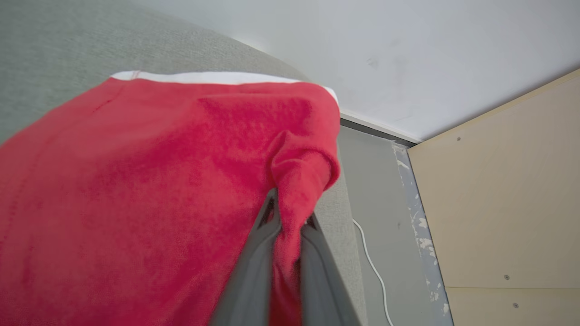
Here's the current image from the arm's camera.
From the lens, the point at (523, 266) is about 21 in away.
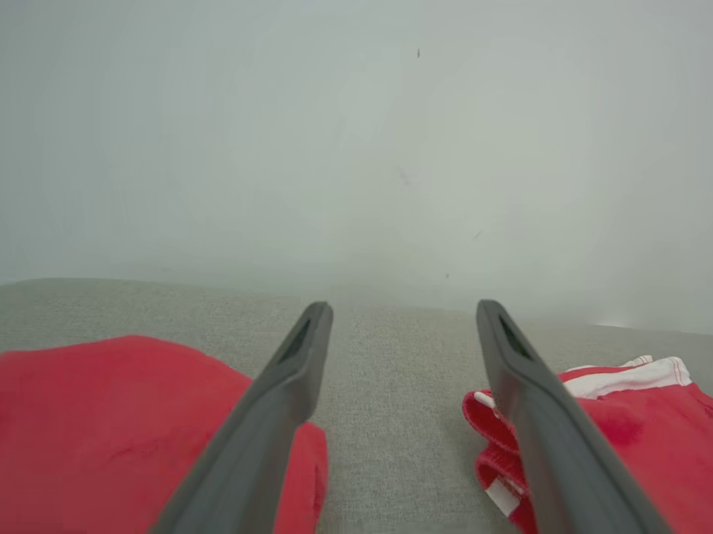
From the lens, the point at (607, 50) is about 19 in away.
